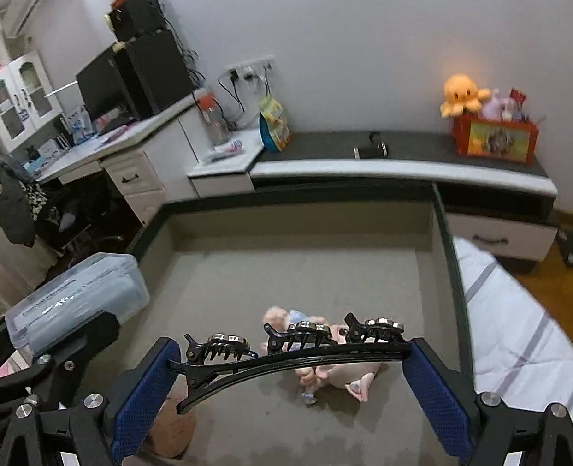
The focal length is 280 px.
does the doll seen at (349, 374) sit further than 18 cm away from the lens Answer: Nope
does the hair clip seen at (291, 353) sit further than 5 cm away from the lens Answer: Yep
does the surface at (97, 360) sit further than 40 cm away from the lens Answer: Nope
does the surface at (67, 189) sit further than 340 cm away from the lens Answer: Nope
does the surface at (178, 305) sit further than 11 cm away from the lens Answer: Yep
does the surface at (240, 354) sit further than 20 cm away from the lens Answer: Nope
